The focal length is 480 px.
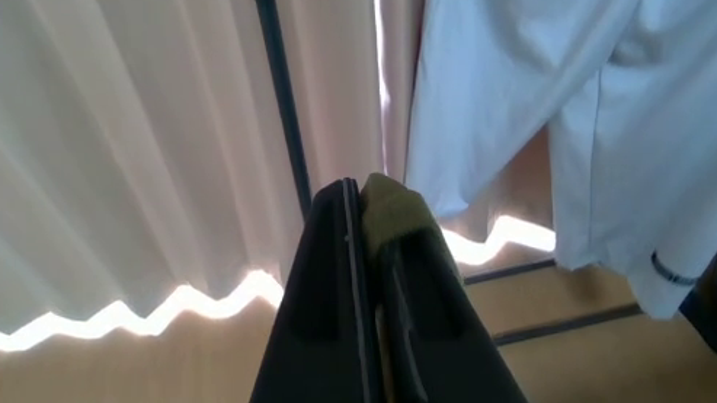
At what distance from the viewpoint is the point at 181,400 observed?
3.308 feet

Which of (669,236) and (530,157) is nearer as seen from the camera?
(669,236)

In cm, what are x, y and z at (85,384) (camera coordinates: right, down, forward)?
(-63.3, 42.4, 105.0)

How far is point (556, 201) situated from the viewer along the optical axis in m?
0.86

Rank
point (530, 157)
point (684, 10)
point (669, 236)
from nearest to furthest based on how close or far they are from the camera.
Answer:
1. point (684, 10)
2. point (669, 236)
3. point (530, 157)

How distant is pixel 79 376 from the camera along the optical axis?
1065 millimetres

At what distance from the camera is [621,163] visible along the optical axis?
0.74 m

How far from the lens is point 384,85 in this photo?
2.756 ft

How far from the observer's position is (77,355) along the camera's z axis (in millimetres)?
1103

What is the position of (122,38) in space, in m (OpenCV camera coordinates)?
(-0.345, -0.239, 0.684)

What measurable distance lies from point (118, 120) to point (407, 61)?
1.627 ft

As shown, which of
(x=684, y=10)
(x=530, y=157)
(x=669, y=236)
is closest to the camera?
(x=684, y=10)

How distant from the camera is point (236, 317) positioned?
1.15 metres

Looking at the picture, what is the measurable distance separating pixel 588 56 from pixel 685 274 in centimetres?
35.6

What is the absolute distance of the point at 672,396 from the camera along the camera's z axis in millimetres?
931

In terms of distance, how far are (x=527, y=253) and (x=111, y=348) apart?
1.03 metres

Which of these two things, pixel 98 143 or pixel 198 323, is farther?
pixel 198 323

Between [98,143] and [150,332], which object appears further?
[150,332]

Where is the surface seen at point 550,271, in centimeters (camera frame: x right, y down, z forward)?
(44.5, 16.3, 114.6)

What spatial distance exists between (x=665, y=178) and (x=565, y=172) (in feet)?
0.47

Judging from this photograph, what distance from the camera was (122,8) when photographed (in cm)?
66.6

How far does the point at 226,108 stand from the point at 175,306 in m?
0.58

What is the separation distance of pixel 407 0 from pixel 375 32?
0.228 feet
